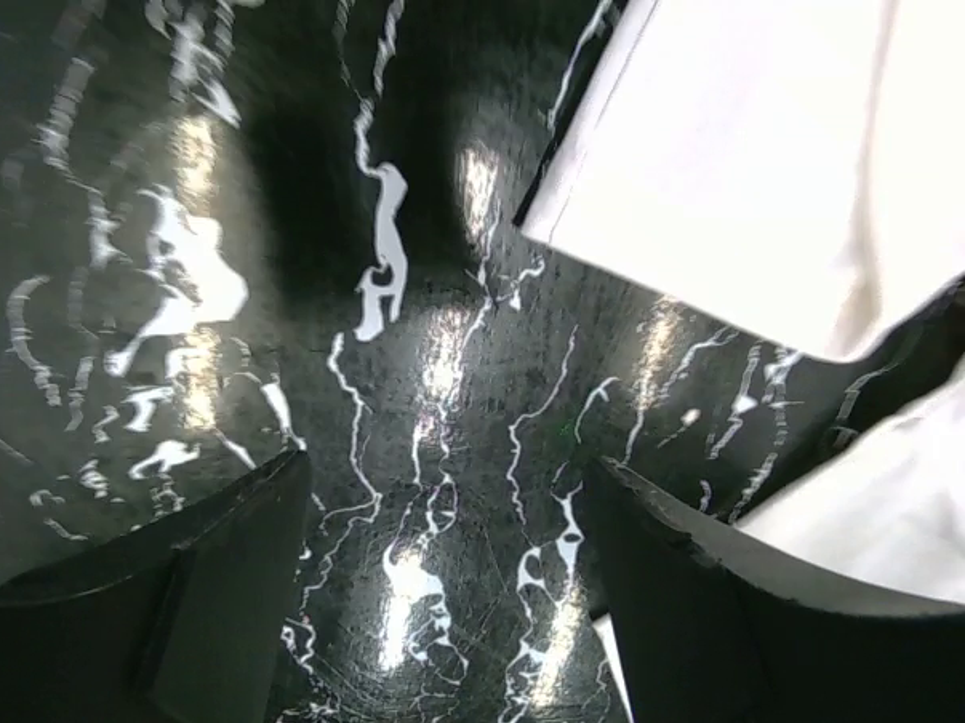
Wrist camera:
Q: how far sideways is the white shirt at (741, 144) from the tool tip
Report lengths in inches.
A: right 3.4 inches
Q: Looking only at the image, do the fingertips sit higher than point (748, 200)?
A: no
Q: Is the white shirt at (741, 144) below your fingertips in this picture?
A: no
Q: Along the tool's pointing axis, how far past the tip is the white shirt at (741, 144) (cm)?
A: roughly 9.3 centimeters
